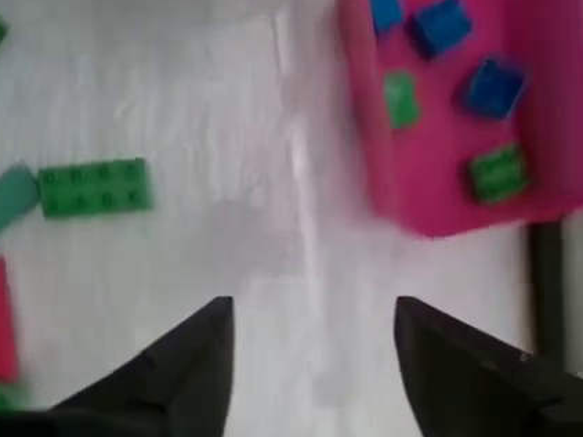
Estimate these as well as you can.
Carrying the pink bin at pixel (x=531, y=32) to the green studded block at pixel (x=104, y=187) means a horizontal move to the left in the frame.
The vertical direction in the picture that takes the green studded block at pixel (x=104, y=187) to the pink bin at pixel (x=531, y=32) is up.
